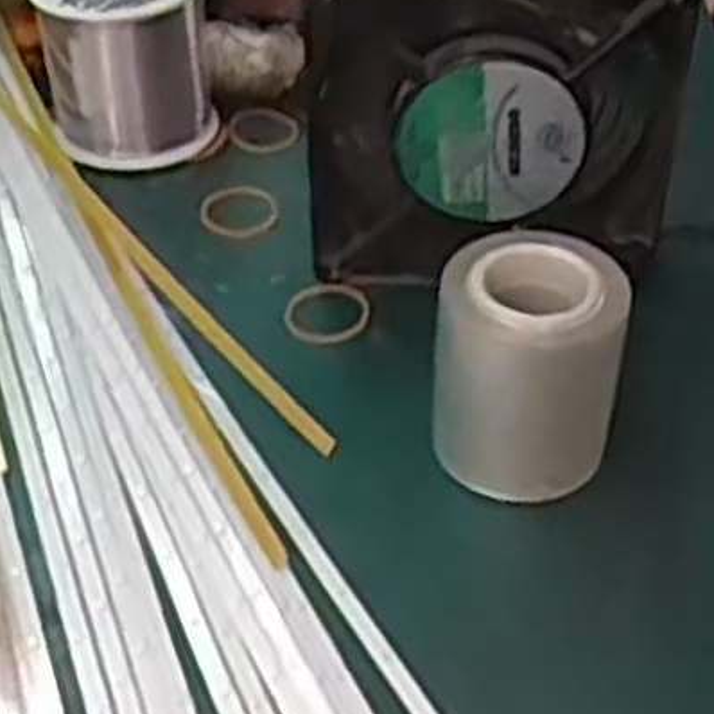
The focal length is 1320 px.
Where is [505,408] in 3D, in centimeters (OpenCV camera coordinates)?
(4.2, 1.5, 36.9)

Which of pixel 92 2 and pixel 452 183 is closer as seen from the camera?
pixel 452 183

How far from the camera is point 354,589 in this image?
0.366 metres

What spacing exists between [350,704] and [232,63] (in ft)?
1.008

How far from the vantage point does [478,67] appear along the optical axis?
412mm

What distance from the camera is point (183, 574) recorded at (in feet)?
1.211

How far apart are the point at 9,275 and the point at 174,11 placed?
0.399ft

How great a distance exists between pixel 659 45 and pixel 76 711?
26.2 cm

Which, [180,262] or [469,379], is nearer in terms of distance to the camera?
[469,379]

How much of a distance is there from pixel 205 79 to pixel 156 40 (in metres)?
0.049

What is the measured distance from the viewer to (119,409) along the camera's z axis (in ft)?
1.377

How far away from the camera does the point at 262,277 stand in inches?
18.92

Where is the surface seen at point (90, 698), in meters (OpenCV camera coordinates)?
(-0.069, 0.089, 0.342)

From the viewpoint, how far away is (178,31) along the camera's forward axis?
1.702 ft

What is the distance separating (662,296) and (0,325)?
22.9 centimetres

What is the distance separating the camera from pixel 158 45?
1.683 ft

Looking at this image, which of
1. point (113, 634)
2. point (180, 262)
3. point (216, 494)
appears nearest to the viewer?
point (113, 634)

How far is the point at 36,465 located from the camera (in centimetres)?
40.2

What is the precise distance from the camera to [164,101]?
530mm

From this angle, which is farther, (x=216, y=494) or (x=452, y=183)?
(x=452, y=183)

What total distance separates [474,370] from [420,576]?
6.0 cm

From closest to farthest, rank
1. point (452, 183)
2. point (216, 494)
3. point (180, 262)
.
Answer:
point (216, 494) < point (452, 183) < point (180, 262)

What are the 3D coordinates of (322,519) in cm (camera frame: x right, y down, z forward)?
(-1.0, 4.8, 38.6)
